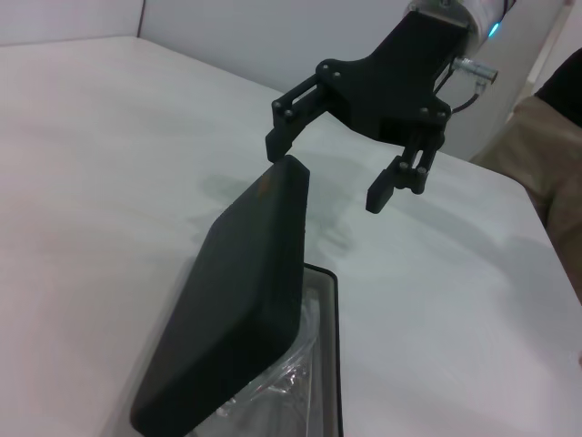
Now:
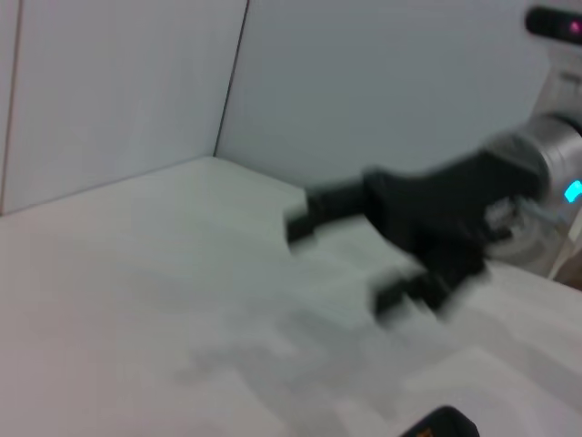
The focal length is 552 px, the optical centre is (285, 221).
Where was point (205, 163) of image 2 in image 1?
[130, 42]
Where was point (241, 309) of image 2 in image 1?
[149, 144]
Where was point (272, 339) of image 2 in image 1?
[176, 164]
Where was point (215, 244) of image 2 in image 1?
[129, 98]
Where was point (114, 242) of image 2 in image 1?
[26, 85]
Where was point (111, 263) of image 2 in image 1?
[23, 99]
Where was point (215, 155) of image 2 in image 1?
[138, 36]
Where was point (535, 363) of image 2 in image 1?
[415, 203]
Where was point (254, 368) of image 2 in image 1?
[155, 180]
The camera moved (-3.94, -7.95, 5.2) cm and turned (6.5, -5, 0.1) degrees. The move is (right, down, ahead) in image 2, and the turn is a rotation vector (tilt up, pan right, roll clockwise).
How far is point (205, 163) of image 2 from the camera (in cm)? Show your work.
In image 1: (130, 42)
Lens distortion: small
Without the rotation = (130, 42) rotated by (-6.5, 5, -0.1) degrees = (184, 112)
Disparity in y = 112 − 163 = -51 px
Pixels from centre = 112 − 221 = -109 px
Depth = (focal length × move down − pixels from centre × move ahead) / disparity = (552 × (-7.95) − (-109) × 5.2) / (-51) = (-4388.4 − (-566.8)) / (-51) = -3821.6 / (-51) = 74.9 cm
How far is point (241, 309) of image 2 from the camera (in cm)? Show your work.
In image 1: (149, 144)
Lens distortion: small
Without the rotation = (149, 144) rotated by (-6.5, 5, -0.1) degrees = (200, 208)
Disparity in y = 208 − 309 = -101 px
Pixels from centre = 208 − 221 = -13 px
Depth = (focal length × move down − pixels from centre × move ahead) / disparity = (552 × (-7.95) − (-13) × 5.2) / (-101) = (-4388.4 − (-67.6)) / (-101) = -4320.8 / (-101) = 42.8 cm
